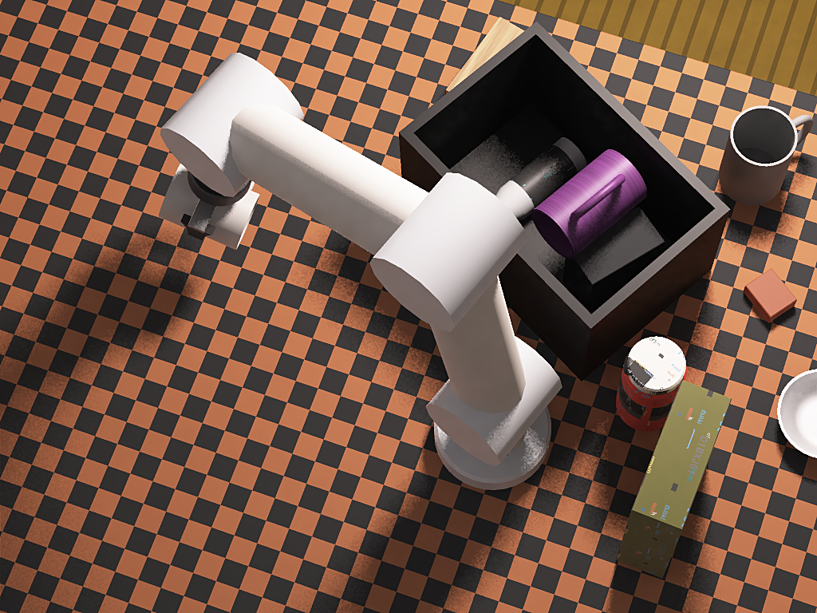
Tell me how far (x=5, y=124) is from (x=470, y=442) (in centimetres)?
70.1

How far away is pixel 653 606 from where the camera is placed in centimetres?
211.1

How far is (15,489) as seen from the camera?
7.133 ft

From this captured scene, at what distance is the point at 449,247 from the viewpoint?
1734 mm

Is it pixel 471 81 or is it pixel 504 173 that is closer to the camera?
pixel 471 81

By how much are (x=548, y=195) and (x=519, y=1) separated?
46.89 inches

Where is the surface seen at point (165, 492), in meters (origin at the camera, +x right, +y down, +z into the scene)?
(-0.265, 0.202, 2.169)

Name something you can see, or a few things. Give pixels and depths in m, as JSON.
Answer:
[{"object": "bottle", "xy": [542, 178], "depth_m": 2.239}, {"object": "box", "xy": [672, 478], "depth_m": 1.947}]

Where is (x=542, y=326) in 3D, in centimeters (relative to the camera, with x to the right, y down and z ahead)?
(14.7, 2.1, 218.1)

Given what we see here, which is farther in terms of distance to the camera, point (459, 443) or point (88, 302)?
point (88, 302)

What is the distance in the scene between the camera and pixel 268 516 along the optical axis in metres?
2.156

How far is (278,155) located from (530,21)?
59.2 centimetres

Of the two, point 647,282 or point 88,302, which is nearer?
point 647,282

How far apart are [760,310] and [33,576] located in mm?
850

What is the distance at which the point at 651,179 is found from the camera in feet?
7.145

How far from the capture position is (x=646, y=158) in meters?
2.147

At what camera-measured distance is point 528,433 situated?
2.145 m

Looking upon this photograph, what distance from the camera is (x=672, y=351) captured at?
2.065 metres
